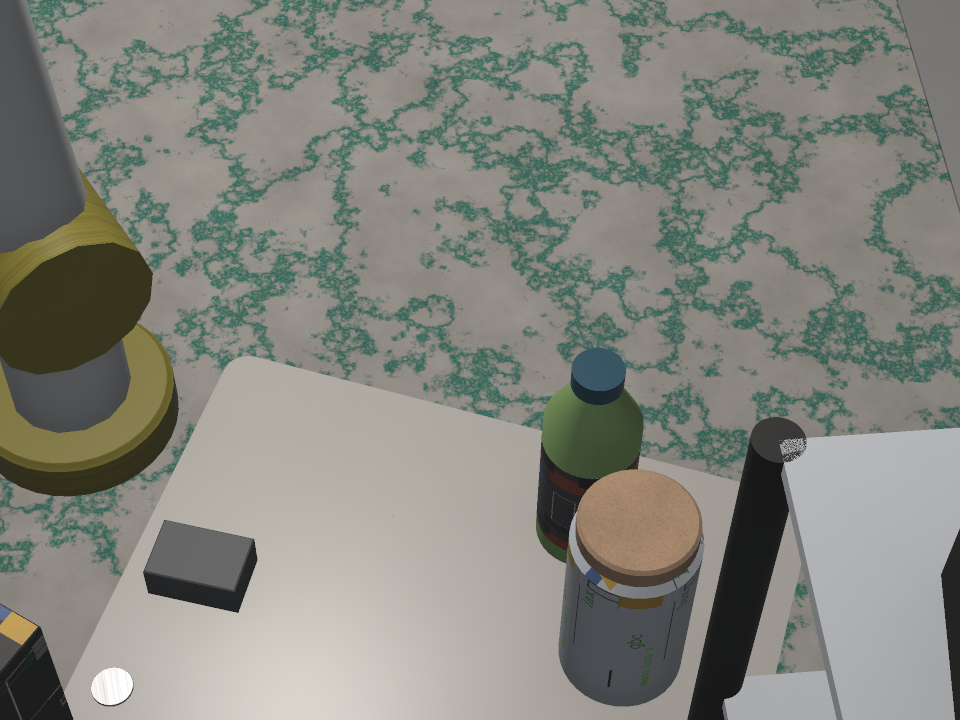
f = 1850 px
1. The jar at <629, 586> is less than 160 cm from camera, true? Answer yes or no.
Yes
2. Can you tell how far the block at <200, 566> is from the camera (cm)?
About 109.7 cm from the camera.
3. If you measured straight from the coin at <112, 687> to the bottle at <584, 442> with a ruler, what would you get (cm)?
Straight line: 31.0 cm.
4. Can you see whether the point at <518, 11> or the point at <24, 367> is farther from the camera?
the point at <518, 11>
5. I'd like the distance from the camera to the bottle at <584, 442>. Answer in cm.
About 103.6 cm.
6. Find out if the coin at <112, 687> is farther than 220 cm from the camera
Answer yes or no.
No
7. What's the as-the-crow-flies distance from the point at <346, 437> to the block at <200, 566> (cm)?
About 14.1 cm apart.
